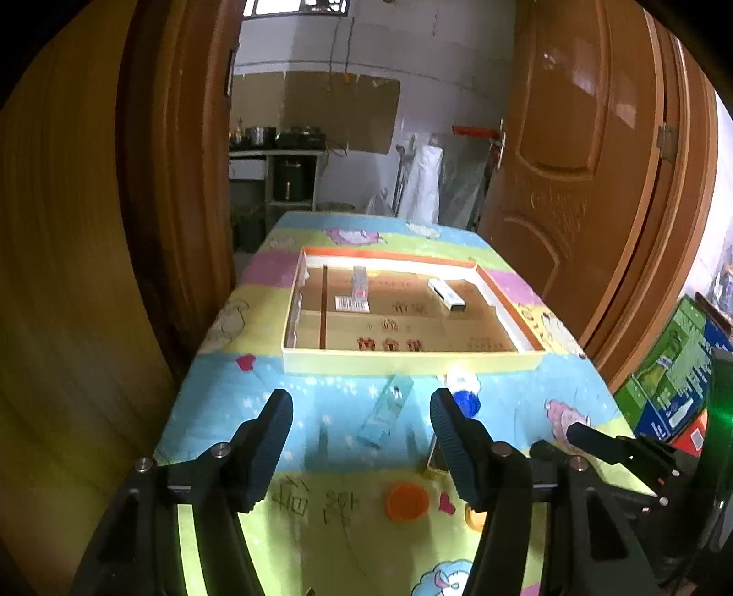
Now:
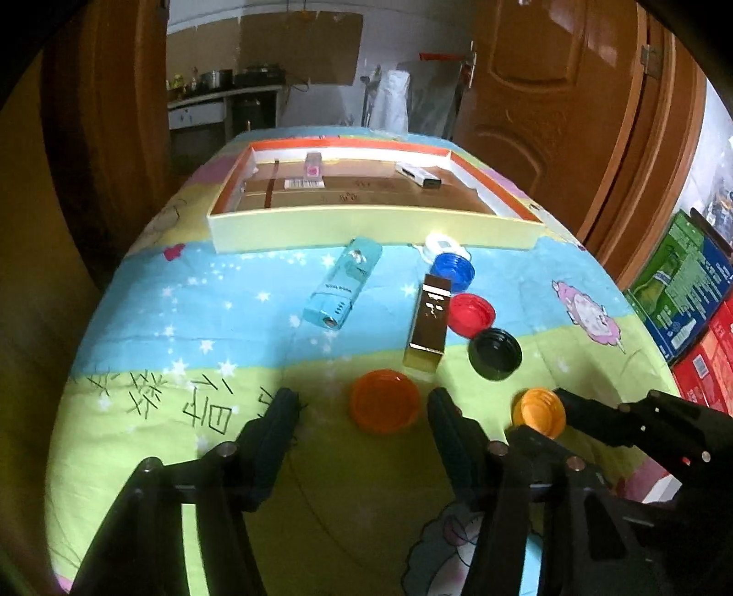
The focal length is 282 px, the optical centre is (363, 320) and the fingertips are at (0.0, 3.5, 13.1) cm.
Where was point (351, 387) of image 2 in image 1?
[387, 492]
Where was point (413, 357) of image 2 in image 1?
[428, 472]
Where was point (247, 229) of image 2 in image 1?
[311, 361]
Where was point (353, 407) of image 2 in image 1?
[388, 504]
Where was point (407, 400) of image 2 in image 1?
[422, 502]
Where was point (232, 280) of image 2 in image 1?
[300, 402]
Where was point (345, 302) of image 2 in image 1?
[386, 431]
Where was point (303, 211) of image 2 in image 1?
[356, 355]
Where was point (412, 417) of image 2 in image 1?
[424, 512]
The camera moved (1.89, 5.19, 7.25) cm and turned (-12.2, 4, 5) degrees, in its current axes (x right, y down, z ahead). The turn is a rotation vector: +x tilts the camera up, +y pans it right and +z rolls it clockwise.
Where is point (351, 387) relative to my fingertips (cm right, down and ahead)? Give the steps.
Same point in image 1: (387, 492)
Lens distortion: too large to triangulate
Estimated depth ~ 13.2 cm
Right of the camera = (x - centre x) * depth / focal length = (351 - 363) * 13.2 / 282 = -0.6 cm
Down from the camera = (y - centre y) * depth / focal length = (387 - 320) * 13.2 / 282 = 3.1 cm
Offset = (right, down, depth) - fingertips = (-0.6, 3.1, 13.2) - (0.0, 3.5, 13.1) = (-0.6, -0.4, 0.1) cm
Between the fingers? yes
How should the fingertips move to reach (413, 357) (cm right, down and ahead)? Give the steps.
Same point in image 1: (428, 472)
Lens distortion: too large to triangulate
Estimated depth ~ 13.9 cm
Right of the camera = (x - centre x) * depth / focal length = (413 - 363) * 13.9 / 282 = 2.5 cm
Down from the camera = (y - centre y) * depth / focal length = (357 - 320) * 13.9 / 282 = 1.8 cm
Offset = (right, down, depth) - fingertips = (2.5, 1.8, 13.9) - (0.0, 3.5, 13.1) = (2.5, -1.7, 0.8) cm
Between the fingers? maybe
